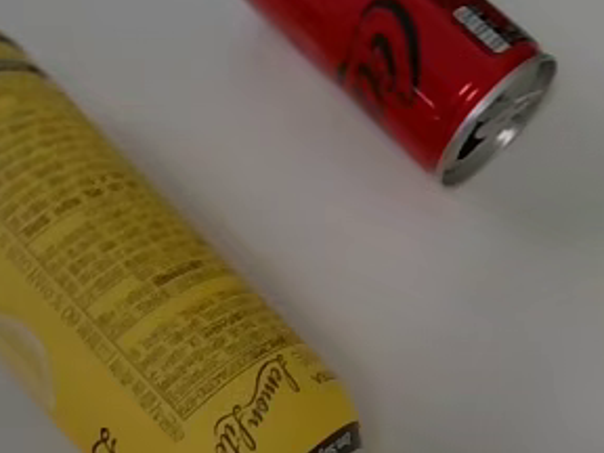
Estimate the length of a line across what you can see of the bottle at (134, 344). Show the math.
Real size: about 5.8 cm
Opposite edges: (55, 421), (221, 261)
Apparent size = sqrt((221 - 55)^2 + (421 - 261)^2) = 231 px
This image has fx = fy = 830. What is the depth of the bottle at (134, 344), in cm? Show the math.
Depth = focal length * real size / apparent size = 830 * 5.8 / 231 = 20.8 cm
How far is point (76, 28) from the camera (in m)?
0.289
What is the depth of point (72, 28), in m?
0.288
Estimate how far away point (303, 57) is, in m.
0.270
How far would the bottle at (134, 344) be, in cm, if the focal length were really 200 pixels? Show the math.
Depth = focal length * real size / apparent size = 200 * 5.8 / 231 = 5.0 cm
